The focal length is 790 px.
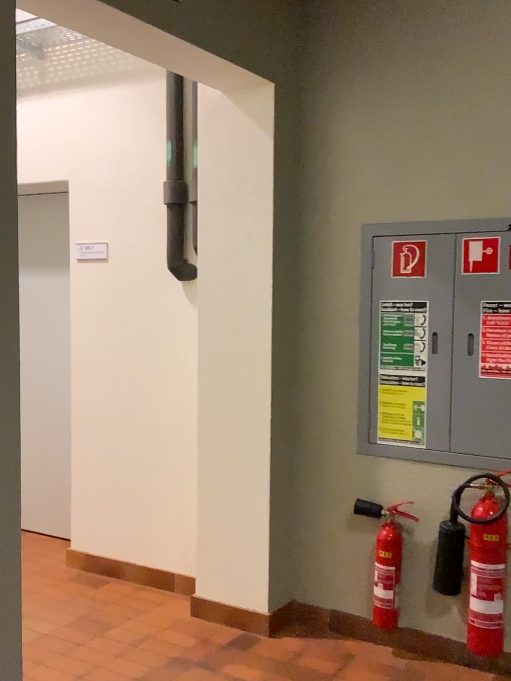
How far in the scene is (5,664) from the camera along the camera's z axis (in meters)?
2.14

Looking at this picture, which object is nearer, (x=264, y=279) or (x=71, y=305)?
(x=264, y=279)

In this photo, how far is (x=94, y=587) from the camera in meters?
3.83

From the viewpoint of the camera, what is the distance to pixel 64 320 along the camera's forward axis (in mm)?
4306

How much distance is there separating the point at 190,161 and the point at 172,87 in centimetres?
32

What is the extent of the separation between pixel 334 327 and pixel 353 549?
948 mm

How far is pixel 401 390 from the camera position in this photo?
10.4 feet

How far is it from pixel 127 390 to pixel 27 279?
0.97 metres

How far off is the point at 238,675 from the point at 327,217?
1.86 meters

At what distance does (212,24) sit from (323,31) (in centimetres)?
66

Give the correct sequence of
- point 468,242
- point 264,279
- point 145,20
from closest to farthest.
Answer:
point 145,20 → point 468,242 → point 264,279

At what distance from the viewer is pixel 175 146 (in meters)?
3.46

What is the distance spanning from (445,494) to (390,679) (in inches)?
28.5

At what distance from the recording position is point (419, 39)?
3.06m

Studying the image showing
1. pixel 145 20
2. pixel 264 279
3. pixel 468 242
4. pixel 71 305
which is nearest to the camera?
pixel 145 20

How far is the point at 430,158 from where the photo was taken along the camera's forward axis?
3062 mm

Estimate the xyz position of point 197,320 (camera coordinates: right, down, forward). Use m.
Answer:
(-0.25, -0.09, 3.48)

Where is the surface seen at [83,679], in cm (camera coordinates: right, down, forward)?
(-64, 125, 292)

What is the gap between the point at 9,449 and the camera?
2094 mm

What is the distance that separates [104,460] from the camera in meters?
4.09

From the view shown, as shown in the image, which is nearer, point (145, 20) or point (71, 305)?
point (145, 20)

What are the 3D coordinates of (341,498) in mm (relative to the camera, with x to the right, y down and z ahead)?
(369, 672, 3332)
